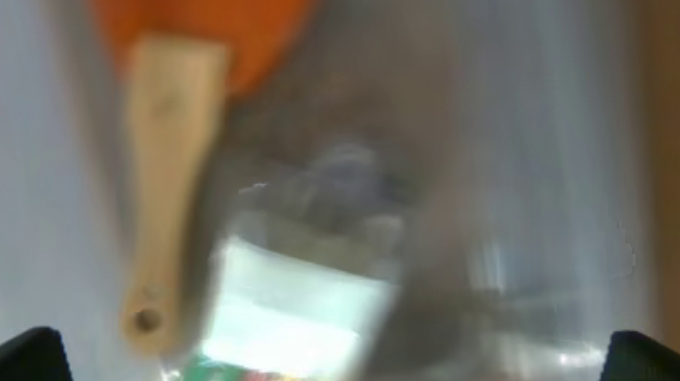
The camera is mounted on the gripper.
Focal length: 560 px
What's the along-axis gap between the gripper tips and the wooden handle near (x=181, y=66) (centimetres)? 13.5cm.
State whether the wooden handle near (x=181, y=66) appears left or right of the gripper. Left.
